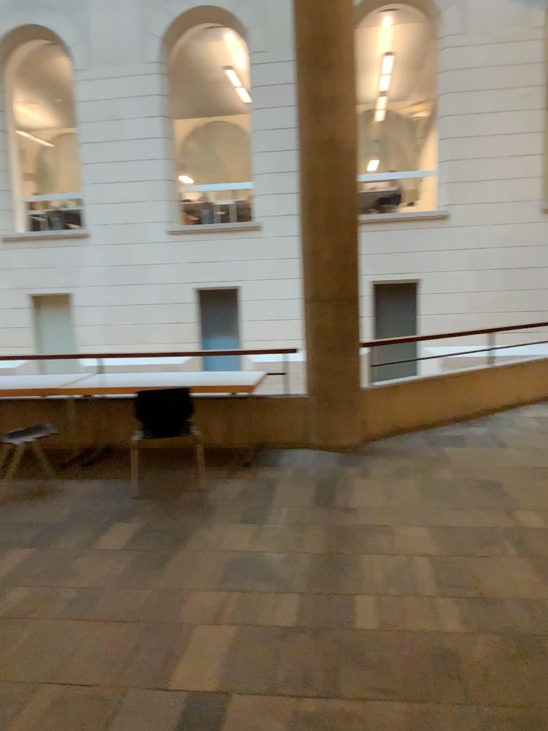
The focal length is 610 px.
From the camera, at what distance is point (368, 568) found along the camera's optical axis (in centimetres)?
324

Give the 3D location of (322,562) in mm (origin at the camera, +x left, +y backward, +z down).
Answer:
(-261, -3332, 1095)

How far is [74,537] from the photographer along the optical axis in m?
3.81

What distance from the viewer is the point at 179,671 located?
8.03ft

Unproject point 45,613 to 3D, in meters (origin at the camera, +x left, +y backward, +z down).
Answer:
(1.10, -2.91, 1.20)

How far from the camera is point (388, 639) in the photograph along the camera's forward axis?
259cm

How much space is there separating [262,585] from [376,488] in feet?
5.21

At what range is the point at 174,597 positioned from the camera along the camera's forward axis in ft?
9.91

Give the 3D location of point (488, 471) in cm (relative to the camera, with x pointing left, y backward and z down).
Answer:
(-164, -466, 83)

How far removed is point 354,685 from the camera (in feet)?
7.58

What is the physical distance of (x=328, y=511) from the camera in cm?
407

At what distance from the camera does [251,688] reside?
2.33m

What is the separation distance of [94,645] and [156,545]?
39.8 inches

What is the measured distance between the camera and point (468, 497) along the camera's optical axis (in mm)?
4168

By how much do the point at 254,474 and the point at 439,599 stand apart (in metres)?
2.27
